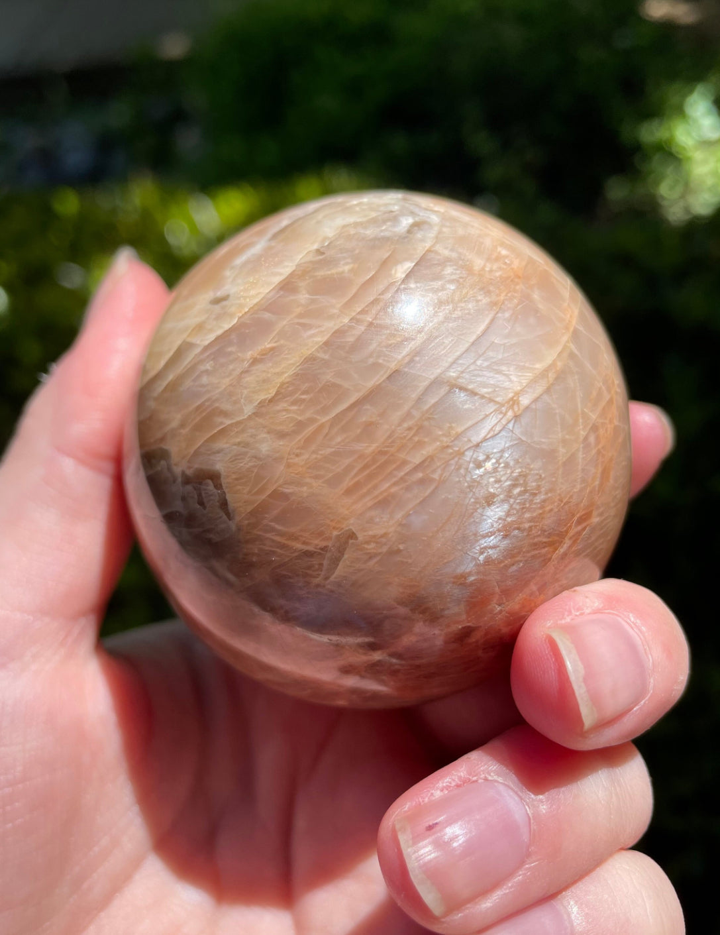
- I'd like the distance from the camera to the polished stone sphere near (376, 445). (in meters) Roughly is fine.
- 0.12 m
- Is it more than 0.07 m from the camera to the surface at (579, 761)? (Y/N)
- Y
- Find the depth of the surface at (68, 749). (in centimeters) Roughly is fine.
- 15 cm
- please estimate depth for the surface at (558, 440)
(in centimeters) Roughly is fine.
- 13 cm
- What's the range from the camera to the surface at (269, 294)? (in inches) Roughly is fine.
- 5 in
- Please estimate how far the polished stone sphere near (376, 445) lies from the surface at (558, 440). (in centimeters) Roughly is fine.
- 2 cm
